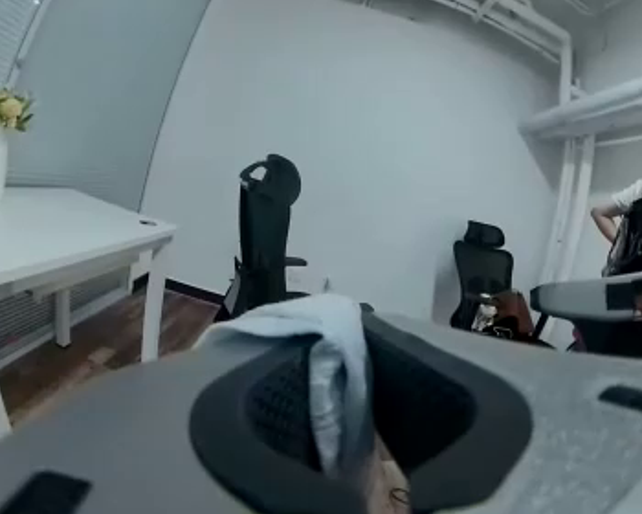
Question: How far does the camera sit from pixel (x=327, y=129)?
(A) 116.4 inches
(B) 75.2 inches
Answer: B

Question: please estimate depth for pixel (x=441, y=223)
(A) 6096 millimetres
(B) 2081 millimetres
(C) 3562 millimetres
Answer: B

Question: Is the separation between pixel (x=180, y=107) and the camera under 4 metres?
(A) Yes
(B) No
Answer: A

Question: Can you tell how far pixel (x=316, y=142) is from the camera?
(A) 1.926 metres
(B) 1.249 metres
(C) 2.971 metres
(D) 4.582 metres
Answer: A

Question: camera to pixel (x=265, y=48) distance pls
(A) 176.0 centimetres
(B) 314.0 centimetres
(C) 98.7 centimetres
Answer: A

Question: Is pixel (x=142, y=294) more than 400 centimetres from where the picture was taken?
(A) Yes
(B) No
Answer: B

